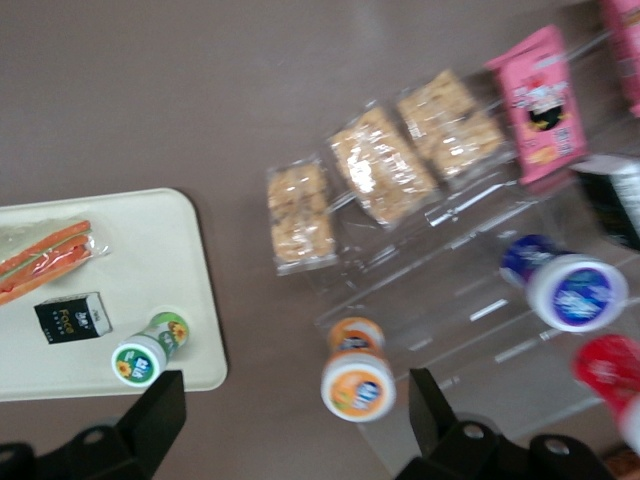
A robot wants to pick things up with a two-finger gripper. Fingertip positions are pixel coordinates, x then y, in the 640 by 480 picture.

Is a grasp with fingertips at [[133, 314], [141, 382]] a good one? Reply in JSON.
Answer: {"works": true}

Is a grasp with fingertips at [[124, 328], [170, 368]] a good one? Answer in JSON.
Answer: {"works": true}

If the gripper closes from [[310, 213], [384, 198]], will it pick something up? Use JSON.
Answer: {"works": false, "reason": "finger_hits_object"}

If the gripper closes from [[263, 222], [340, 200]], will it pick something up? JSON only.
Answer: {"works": true}

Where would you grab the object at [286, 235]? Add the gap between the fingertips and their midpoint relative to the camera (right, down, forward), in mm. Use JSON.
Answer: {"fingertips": [[264, 221], [340, 208]], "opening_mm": 84, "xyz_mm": [-24, -28, 416]}

